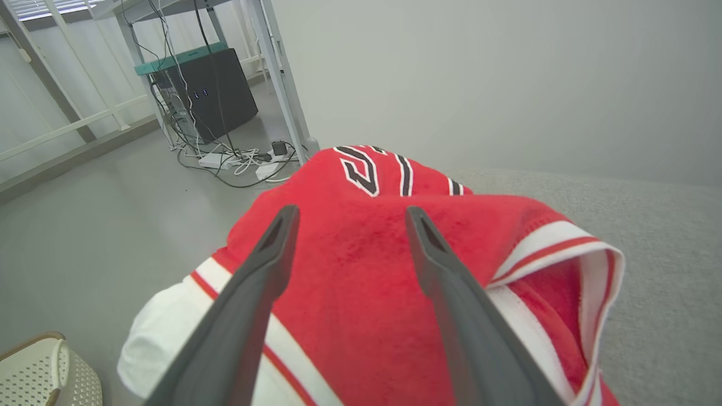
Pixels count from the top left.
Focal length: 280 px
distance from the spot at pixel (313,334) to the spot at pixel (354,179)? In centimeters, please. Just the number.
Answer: 7.8
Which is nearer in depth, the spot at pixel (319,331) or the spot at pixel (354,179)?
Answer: spot at pixel (319,331)
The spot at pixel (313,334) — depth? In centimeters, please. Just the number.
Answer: 12.2
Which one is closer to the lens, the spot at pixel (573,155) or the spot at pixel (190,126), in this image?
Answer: spot at pixel (573,155)
